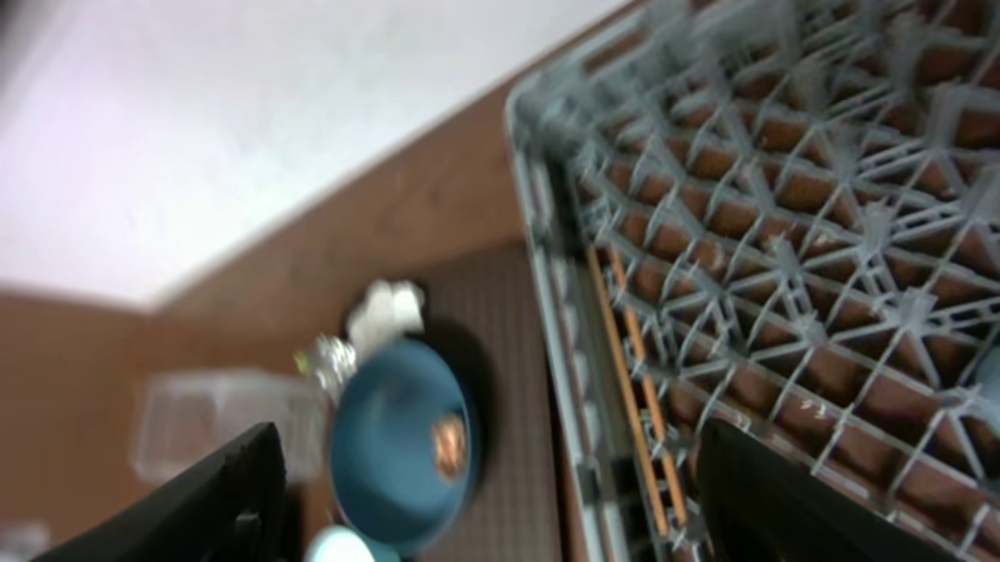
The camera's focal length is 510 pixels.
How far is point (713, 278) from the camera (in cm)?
40.2
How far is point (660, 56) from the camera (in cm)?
42.5
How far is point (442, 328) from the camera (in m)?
0.571
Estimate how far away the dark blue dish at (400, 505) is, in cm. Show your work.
Real span ≈ 18.7 cm
Edge pixels: (351, 526), (452, 374)
Span in pixels = √((452 - 351)² + (526 - 374)²) = 182 px
Distance = focal length × real span / span in pixels = 510 × 18.7 / 182 = 52.4 cm
